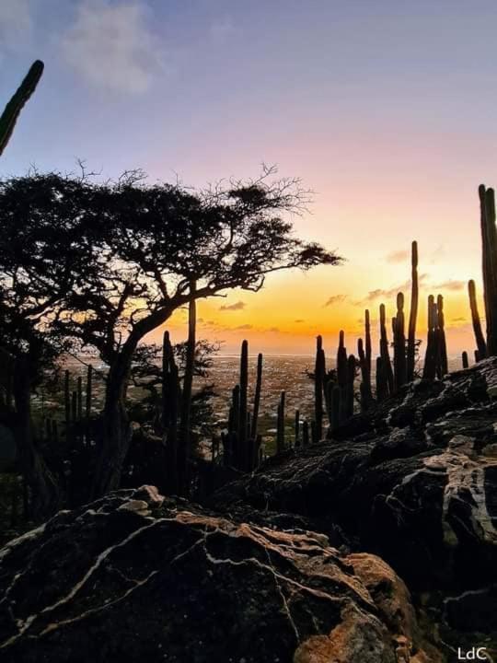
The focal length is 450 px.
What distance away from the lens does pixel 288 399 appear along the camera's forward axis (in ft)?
203

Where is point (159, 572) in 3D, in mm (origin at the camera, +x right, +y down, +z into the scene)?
(-742, 2011, 3752)

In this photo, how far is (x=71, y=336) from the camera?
13.9 metres

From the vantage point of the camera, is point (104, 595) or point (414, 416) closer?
point (104, 595)

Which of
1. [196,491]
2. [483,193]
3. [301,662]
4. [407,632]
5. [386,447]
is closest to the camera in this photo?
[301,662]

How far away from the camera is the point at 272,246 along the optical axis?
1473cm

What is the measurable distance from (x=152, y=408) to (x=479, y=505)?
1785 centimetres

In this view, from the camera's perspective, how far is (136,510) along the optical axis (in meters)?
4.48

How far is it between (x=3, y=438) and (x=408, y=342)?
67.4 feet

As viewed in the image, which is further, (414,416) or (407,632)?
(414,416)

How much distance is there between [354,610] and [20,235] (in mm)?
12109

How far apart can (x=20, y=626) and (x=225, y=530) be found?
1.75m

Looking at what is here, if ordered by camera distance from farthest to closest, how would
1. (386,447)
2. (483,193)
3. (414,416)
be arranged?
1. (483,193)
2. (414,416)
3. (386,447)

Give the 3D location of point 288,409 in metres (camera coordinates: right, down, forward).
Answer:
(4.74, 9.21, 53.19)

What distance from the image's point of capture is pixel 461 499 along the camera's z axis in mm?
5098

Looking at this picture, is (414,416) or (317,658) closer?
(317,658)

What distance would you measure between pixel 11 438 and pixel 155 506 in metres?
22.6

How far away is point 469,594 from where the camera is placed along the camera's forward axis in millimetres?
4473

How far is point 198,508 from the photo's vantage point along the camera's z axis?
5.04m

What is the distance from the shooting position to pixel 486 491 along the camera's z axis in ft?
16.9

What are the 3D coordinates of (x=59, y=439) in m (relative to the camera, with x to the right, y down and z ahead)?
(-8.95, 5.12, 21.25)

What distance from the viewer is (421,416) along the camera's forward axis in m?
8.65

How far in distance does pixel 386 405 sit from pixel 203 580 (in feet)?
23.8
